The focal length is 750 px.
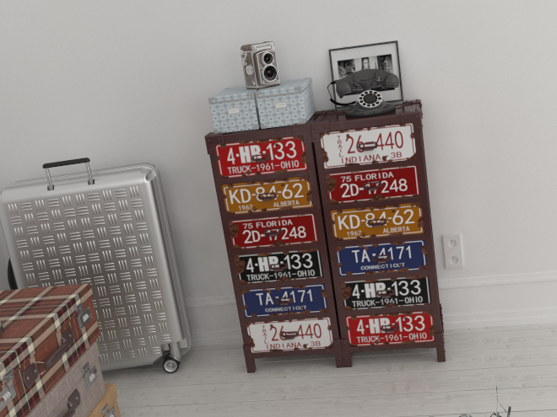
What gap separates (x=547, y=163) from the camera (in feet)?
8.96

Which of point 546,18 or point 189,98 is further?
point 189,98

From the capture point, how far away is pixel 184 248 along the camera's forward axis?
10.2 feet

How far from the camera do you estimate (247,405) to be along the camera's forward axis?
2.65m

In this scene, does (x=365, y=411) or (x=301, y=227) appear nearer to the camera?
(x=365, y=411)

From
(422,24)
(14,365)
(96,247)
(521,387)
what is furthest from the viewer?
(96,247)

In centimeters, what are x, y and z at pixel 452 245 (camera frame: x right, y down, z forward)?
(68, 14, 289)

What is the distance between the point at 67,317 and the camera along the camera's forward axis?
2318 mm

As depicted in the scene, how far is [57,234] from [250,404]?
0.95 meters

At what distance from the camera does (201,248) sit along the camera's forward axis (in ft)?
10.1

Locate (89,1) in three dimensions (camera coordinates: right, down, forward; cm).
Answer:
(-72, -79, 287)

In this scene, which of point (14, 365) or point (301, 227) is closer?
point (14, 365)

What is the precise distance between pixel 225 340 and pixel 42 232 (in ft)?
2.87

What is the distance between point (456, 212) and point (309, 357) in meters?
0.80

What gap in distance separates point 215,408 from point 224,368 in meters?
0.30

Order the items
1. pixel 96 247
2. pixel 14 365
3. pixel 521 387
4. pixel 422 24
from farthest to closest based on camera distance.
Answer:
pixel 96 247 → pixel 422 24 → pixel 521 387 → pixel 14 365

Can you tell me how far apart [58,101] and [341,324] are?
55.9 inches

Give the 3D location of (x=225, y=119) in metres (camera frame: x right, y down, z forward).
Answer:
(-0.18, -0.31, 2.63)

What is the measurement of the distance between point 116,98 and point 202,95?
351 mm

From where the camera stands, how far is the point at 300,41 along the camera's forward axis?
2.77 m

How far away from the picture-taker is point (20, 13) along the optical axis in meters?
2.94

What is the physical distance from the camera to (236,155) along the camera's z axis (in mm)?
2645

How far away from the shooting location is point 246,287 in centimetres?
279
